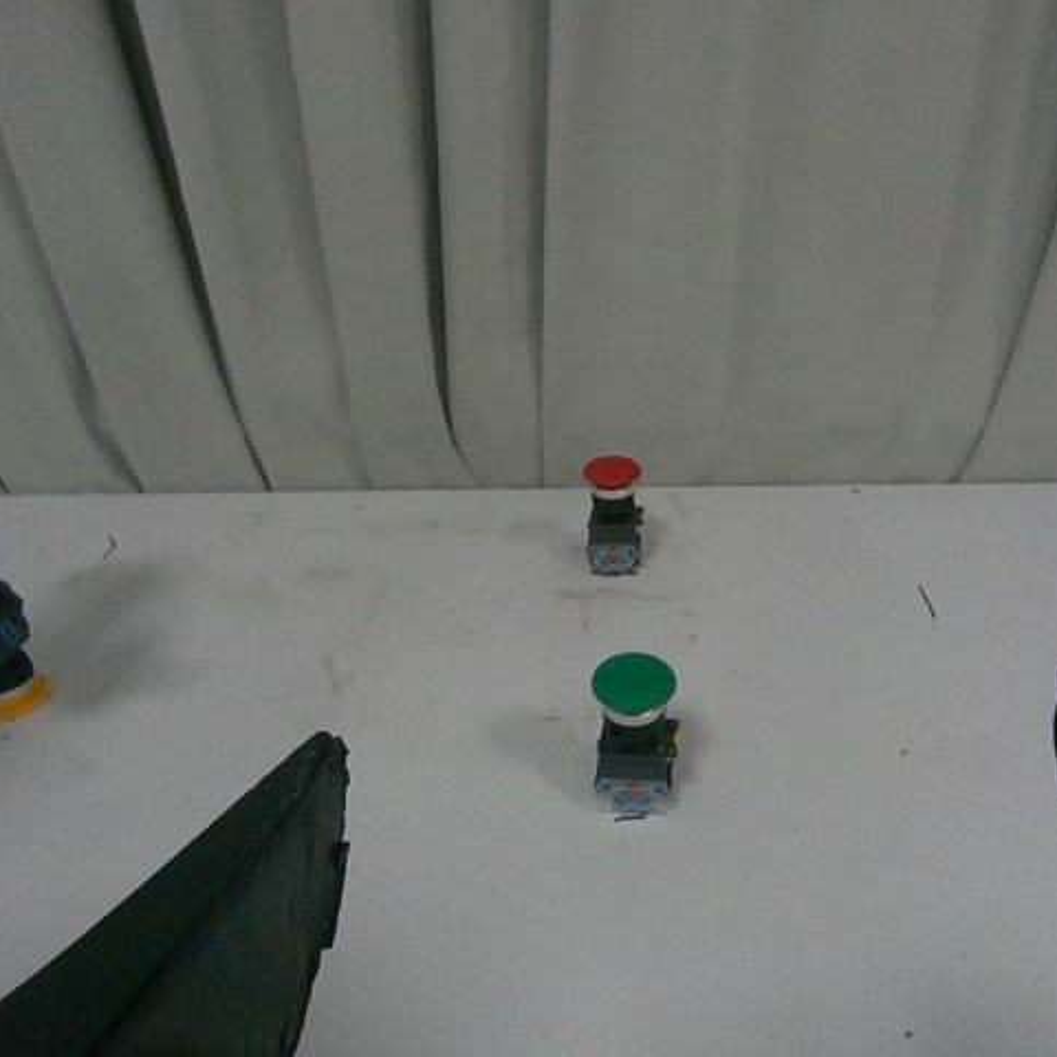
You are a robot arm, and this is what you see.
<question>How wide does the hand have to open to take the green button at x=633, y=683 (millimetres)? Number only.</question>
<answer>37</answer>
<question>At what distance from the camera does the green button at x=633, y=683 appear (millimetres)? Number only.</question>
<answer>395</answer>
